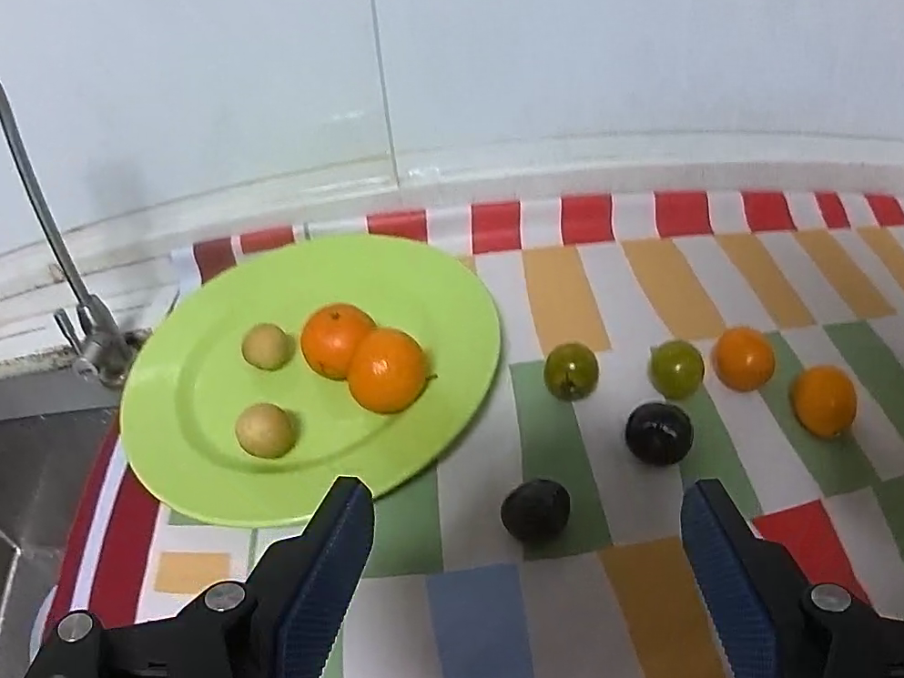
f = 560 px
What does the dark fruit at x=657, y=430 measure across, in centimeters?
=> 2.9
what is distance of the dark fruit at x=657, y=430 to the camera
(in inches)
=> 9.1
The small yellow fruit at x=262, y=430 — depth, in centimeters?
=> 23.1
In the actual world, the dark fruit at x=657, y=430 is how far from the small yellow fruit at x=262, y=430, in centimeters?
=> 17.5
